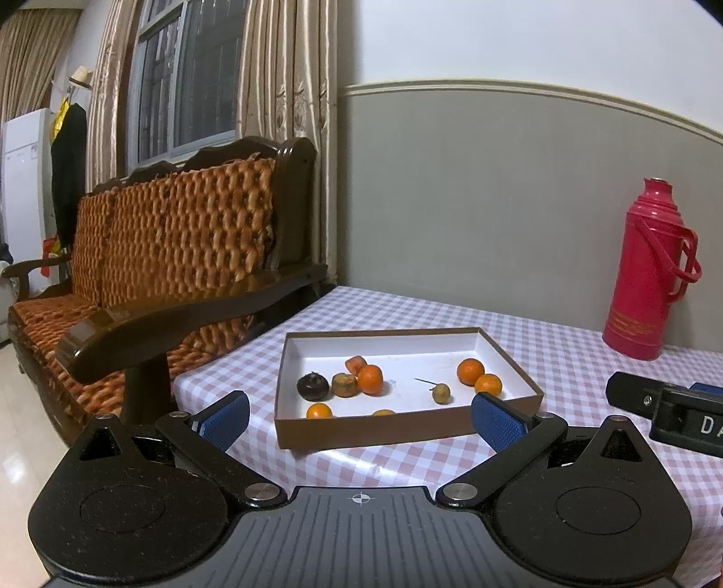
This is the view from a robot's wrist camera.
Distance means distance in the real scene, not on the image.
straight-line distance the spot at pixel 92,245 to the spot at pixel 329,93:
130.4 centimetres
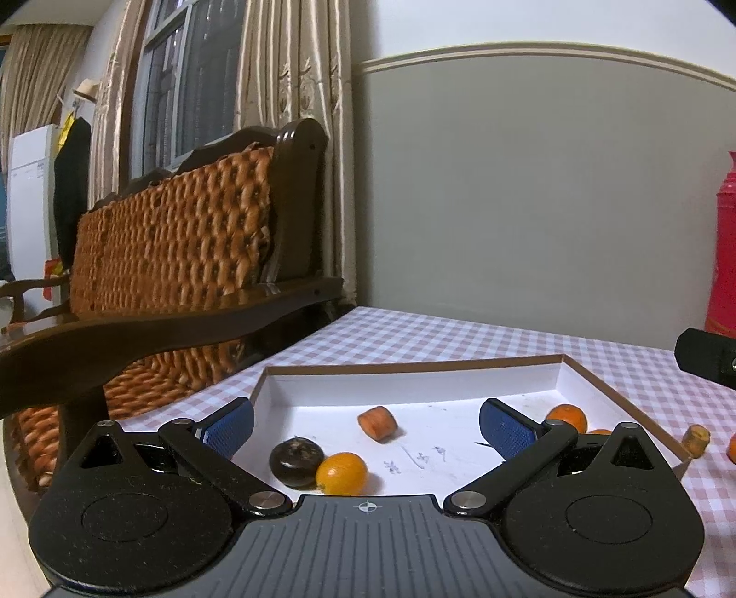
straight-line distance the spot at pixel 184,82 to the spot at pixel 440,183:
128.5 centimetres
